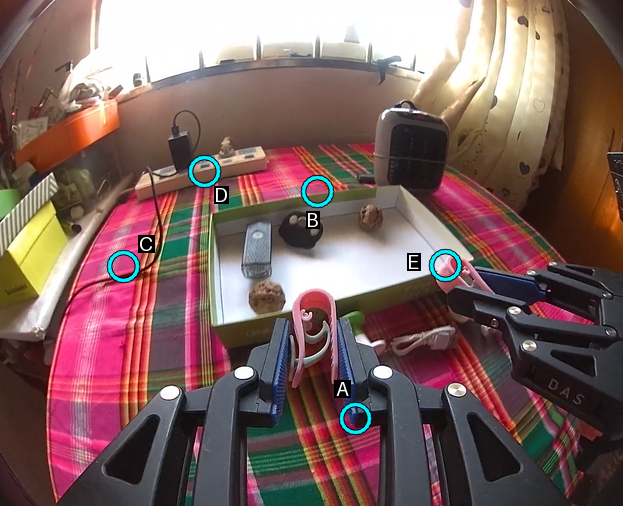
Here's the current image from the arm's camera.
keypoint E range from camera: 14 centimetres.
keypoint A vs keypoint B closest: Keypoint A.
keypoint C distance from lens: 24 centimetres.
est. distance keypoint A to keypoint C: 30 centimetres.
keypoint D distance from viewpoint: 38 centimetres.
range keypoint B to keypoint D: 20 centimetres.
